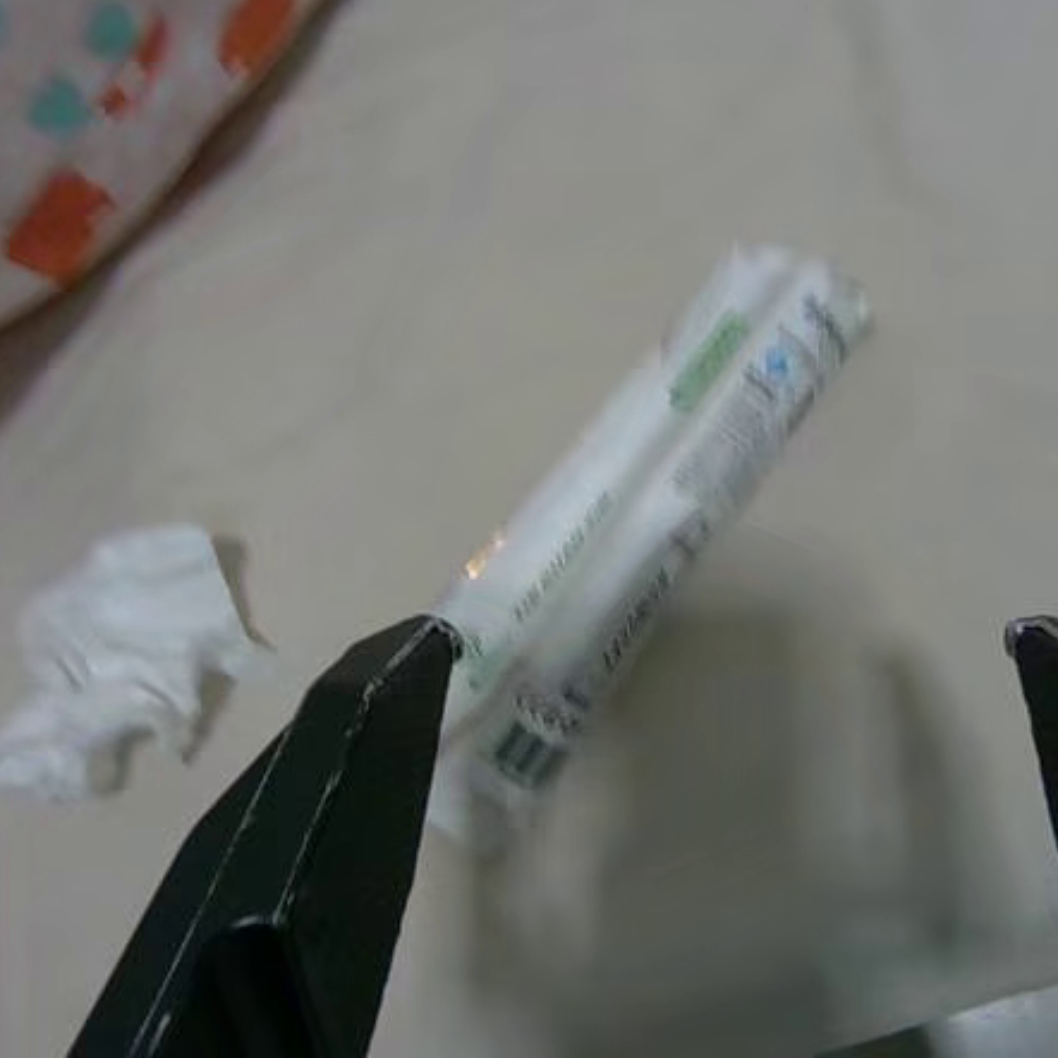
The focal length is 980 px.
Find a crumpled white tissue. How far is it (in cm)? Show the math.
Pixel: (111, 654)
Edges: (4, 721), (237, 604)
Span in pixels = sqrt((237 - 4)^2 + (721 - 604)^2) = 261 px
Actual span: about 5.8 cm
Depth = focal length * actual span / span in pixels = 980 * 5.8 / 261 = 21.8 cm
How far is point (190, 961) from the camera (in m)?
0.063
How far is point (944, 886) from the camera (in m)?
0.180
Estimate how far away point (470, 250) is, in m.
0.248
